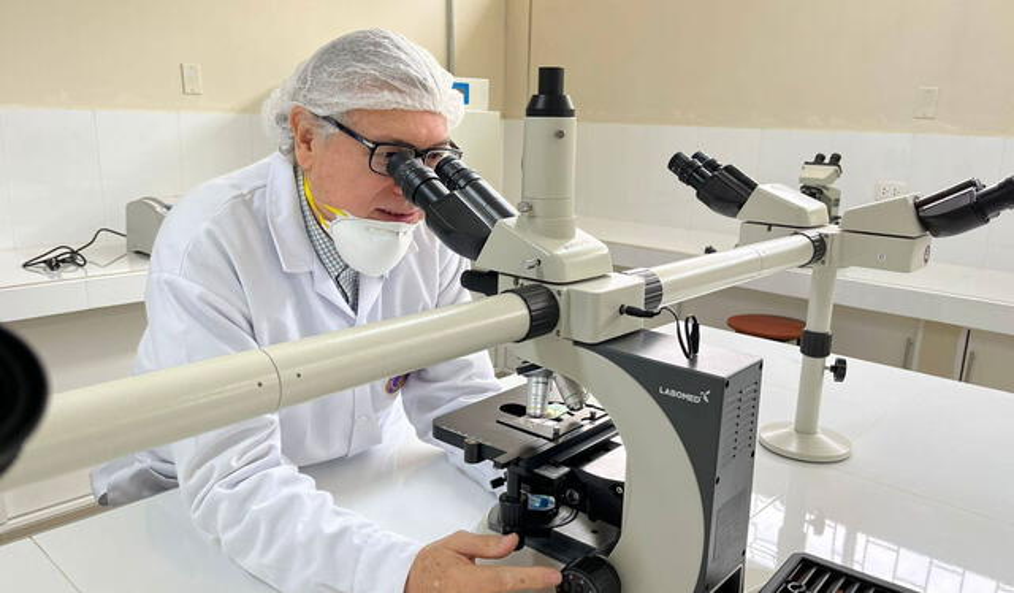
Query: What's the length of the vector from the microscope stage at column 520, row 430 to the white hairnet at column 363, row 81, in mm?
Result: 453 millimeters
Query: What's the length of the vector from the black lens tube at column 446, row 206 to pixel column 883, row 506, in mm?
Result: 618 millimeters
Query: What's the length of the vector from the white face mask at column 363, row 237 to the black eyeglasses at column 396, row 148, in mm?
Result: 116 millimeters
